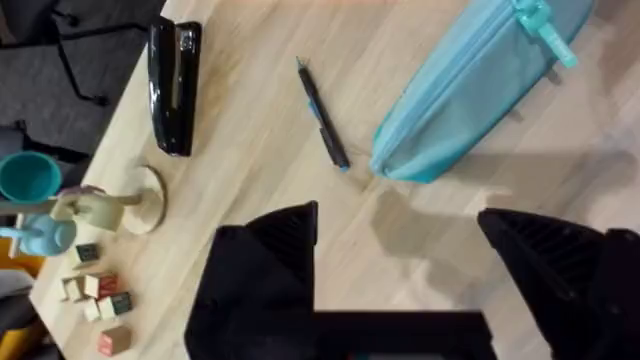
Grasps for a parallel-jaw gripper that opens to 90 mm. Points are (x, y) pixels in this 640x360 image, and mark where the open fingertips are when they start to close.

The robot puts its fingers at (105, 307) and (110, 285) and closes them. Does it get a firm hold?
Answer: No

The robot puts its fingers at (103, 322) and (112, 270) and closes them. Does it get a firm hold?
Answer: Yes

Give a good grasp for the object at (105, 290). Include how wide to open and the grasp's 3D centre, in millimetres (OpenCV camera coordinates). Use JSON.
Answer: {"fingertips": [[105, 264], [115, 321]], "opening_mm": 90, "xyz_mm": [-324, 171, 571]}

